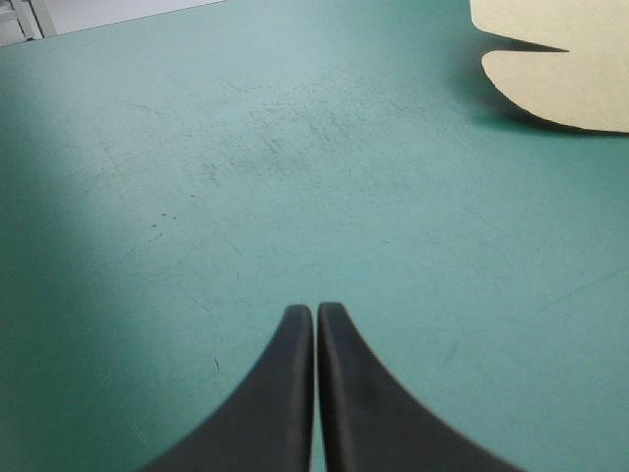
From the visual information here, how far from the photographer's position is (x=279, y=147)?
1.516 ft

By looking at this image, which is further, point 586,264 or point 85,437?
point 586,264

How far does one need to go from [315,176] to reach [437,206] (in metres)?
0.11

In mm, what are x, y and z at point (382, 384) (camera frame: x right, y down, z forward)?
(12, 29, 81)

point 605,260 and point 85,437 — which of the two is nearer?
point 85,437

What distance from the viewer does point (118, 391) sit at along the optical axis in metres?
0.29

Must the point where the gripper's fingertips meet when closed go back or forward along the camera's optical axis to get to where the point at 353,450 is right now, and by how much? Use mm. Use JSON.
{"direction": "back", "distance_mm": 58}

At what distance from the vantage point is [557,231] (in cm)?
37.5

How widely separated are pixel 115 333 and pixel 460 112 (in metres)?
0.38

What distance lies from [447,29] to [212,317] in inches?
20.09

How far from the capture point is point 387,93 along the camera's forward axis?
530 mm

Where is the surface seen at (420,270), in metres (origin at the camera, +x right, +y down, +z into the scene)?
(0.079, 0.043, 0.350)

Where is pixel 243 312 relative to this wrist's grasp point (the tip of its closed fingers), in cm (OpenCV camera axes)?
(-4.7, 3.6, 20.7)

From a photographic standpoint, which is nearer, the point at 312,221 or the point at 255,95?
the point at 312,221

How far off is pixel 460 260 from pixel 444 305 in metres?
0.04

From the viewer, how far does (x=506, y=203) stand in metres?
0.40

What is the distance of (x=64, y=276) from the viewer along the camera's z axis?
35.3 cm

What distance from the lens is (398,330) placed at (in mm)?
314

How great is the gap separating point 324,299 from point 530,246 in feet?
0.53

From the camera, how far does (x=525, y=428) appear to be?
26.9 centimetres

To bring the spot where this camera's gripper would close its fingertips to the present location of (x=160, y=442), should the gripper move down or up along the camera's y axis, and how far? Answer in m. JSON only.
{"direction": "down", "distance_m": 0.094}

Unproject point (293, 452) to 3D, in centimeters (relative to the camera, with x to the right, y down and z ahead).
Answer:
(-0.2, 3.0, 6.1)

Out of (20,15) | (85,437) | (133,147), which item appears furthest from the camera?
(20,15)

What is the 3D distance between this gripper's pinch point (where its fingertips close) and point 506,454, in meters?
0.20

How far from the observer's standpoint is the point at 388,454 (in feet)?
0.20

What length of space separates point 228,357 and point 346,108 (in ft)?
0.99

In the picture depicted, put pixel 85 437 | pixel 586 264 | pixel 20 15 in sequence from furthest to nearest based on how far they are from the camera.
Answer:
pixel 20 15 → pixel 586 264 → pixel 85 437
